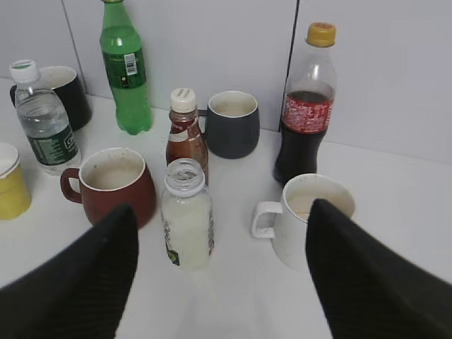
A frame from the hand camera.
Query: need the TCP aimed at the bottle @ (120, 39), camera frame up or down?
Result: up
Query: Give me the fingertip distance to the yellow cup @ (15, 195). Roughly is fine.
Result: approx. 412 mm
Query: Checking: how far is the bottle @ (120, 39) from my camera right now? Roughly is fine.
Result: approx. 487 mm
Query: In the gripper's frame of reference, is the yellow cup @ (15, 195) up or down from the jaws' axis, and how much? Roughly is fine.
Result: 152 mm down
